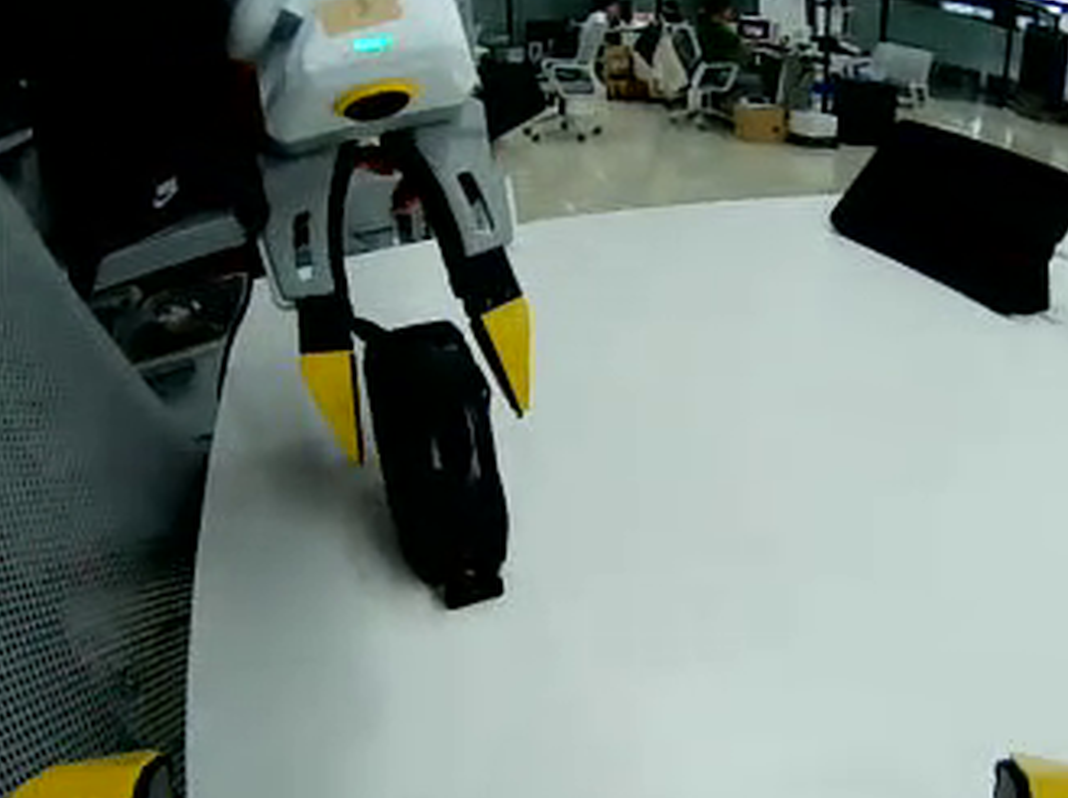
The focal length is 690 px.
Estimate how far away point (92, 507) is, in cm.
25.4
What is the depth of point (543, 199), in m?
3.124
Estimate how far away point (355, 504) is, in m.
0.314
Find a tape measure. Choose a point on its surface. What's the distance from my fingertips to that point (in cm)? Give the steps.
Where the fingertips would meet: at (583, 762), depth ≈ 12.5 cm
Tape measure: at (436, 465), depth ≈ 24.7 cm
Forward = object depth - fingertip depth = 24.7 - 12.5 = 12.2 cm
Right of the fingertips ≈ -5.0 cm
Down from the fingertips ≈ -5.5 cm
Total distance = √(forward² + right² + down²) = √(12.2² + (-5.0)² + (-5.5)²) = 14.3 cm
